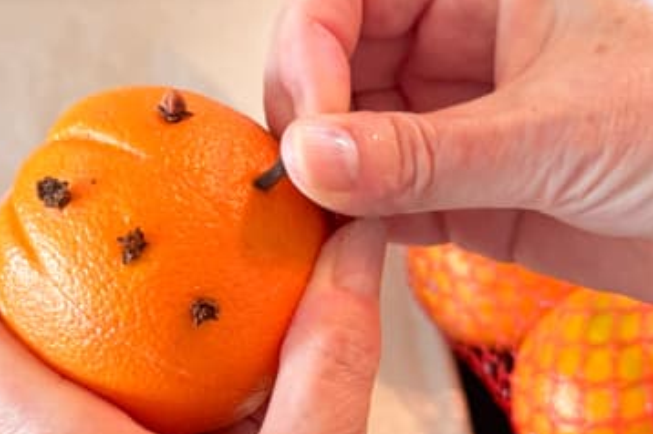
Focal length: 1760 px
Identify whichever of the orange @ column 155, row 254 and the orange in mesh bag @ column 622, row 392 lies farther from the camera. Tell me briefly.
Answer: It's the orange in mesh bag.
